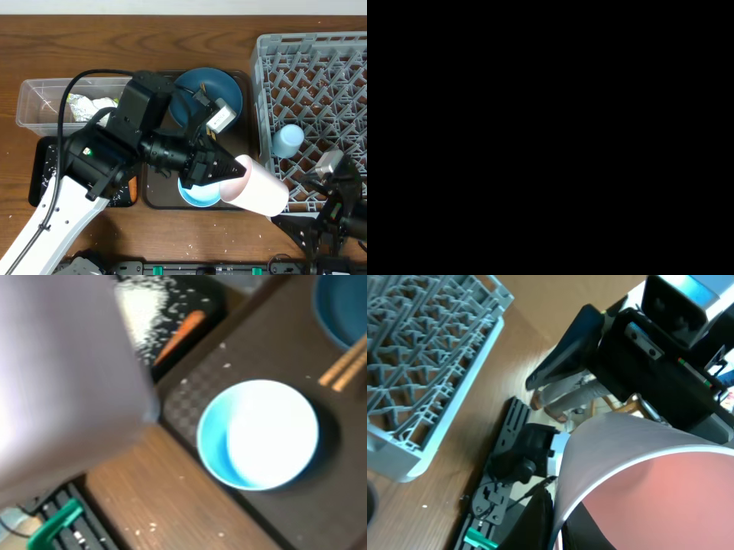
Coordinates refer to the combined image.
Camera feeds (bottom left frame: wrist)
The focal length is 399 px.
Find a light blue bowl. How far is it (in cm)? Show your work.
Pixel: (258, 432)
Edges: (197, 434), (319, 434)
Apparent size = 319 − 197 = 122 px
Actual size ≈ 12.5 cm
Distance from the camera = focal length × actual size / apparent size = 399 × 12.5 / 122 = 40.9 cm
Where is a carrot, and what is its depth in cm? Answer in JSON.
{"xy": [179, 337], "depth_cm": 52.6}
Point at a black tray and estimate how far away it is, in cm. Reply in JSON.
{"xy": [136, 302], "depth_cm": 63.1}
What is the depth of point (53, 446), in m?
0.068
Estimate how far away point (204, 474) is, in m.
0.459
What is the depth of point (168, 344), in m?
0.537
